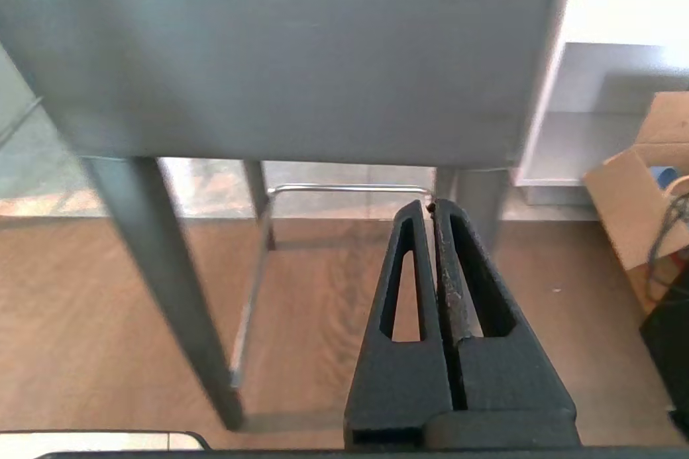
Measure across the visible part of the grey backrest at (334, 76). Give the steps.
Actual size ≈ 36.8 cm
Endpoints: (24, 76), (534, 76)
Size in pixels = 534 - 24 = 510 px
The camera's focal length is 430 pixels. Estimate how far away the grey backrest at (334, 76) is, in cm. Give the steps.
Depth = focal length · actual size / size in pixels = 430 · 36.8 / 510 = 31.0 cm
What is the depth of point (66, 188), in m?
1.148
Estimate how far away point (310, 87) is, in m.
0.310
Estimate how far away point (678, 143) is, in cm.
98.2
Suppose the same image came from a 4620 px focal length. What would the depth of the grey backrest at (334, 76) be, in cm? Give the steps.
Depth = focal length · actual size / size in pixels = 4620 · 36.8 / 510 = 333.4 cm
